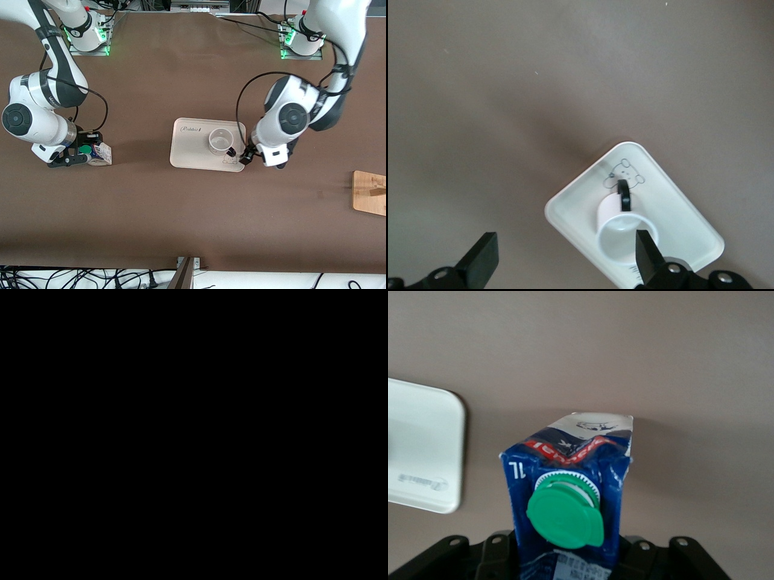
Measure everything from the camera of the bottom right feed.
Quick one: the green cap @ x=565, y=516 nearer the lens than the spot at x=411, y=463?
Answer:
yes
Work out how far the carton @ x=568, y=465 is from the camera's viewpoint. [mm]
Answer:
It's about 93 millimetres away.
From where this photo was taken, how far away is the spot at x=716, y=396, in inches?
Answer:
Its depth is about 12.8 inches.
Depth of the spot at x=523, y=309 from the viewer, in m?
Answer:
It's 0.320 metres away.
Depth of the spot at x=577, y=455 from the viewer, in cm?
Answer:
Approximately 10.4 centimetres.
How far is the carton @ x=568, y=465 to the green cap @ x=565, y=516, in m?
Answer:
Around 0.019 metres.
